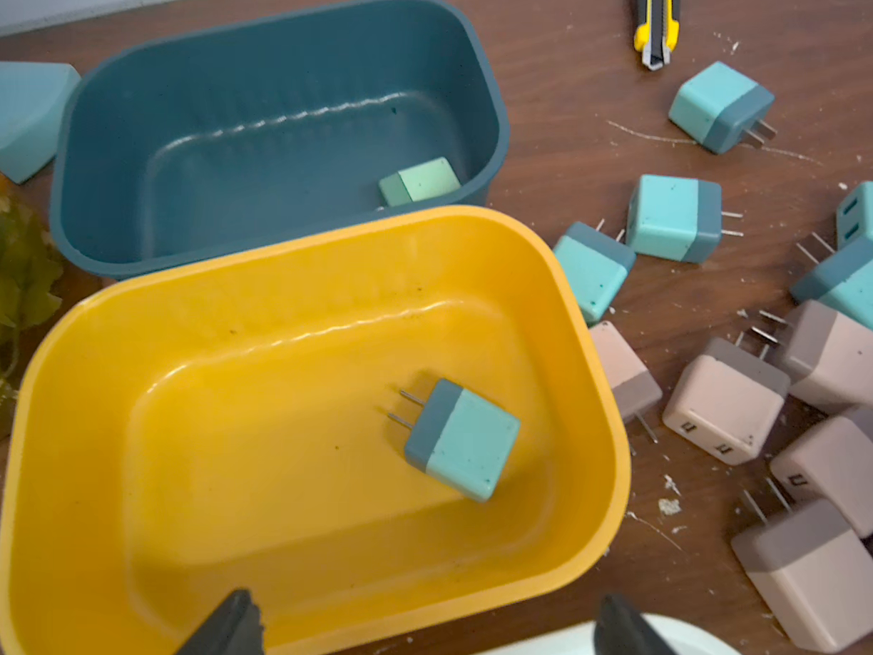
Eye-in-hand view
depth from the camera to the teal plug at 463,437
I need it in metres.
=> 0.224 m
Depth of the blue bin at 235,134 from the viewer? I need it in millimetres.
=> 353 mm
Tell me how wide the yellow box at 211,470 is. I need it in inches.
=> 6.5 in
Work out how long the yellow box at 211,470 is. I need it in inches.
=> 9.6 in
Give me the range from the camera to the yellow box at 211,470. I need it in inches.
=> 9.9 in
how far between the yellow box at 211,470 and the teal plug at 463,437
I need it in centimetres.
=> 13.3 cm
